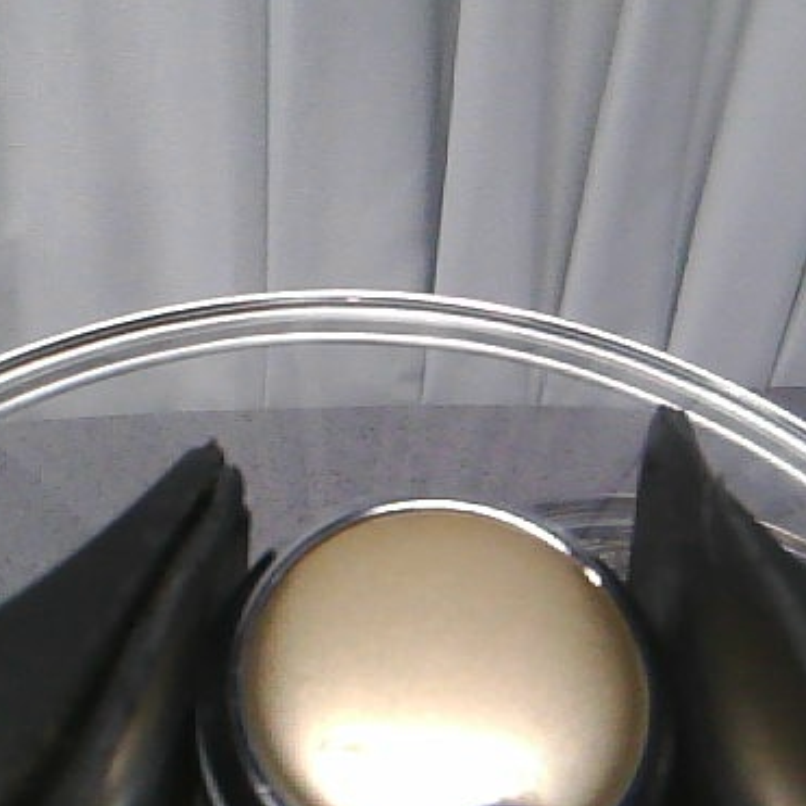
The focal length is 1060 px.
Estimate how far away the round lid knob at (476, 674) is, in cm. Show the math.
True span ≈ 3.7 cm
Edges: (240, 702), (642, 655)
Apparent span = √((642 - 240)² + (702 - 655)²) = 405 px
Depth = focal length · true span / apparent span = 1060 · 3.7 / 405 = 9.7 cm
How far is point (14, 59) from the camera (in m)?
0.63
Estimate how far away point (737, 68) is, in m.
0.73
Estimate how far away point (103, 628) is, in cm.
7.9
